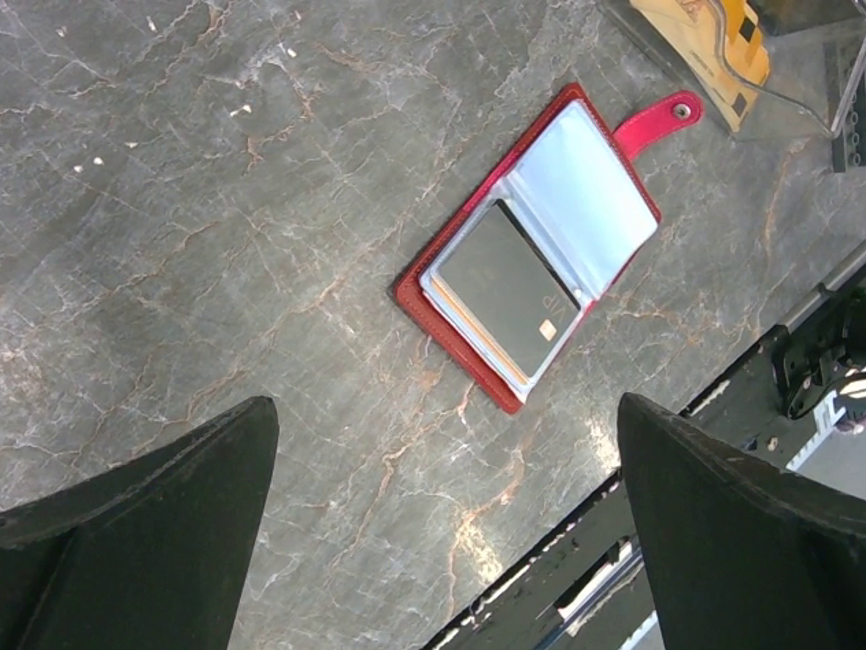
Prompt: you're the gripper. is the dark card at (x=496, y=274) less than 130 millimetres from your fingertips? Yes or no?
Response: no

